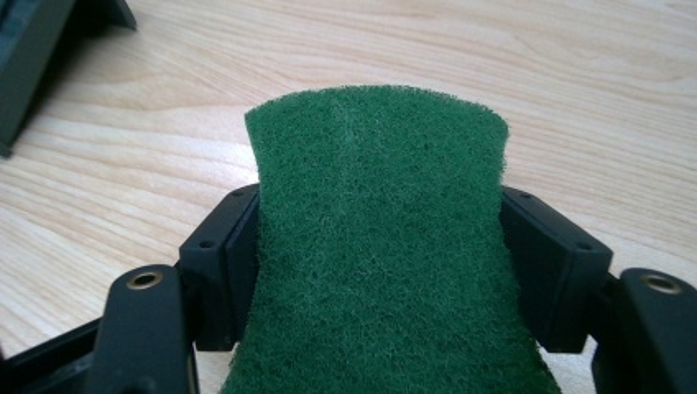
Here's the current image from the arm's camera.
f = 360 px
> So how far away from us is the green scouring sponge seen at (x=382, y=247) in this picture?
Roughly 80 millimeters from the viewpoint.
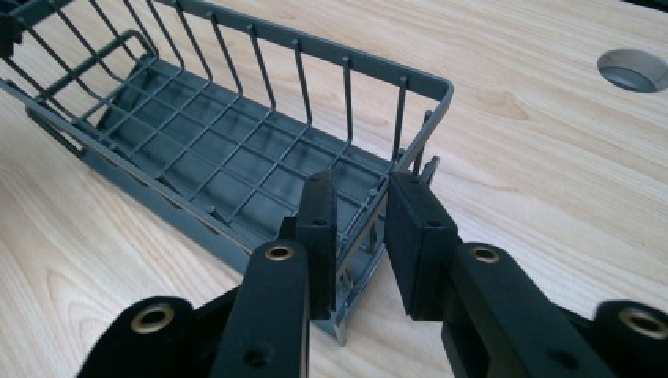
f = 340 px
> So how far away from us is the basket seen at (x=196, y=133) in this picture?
Roughly 241 millimeters from the viewpoint.
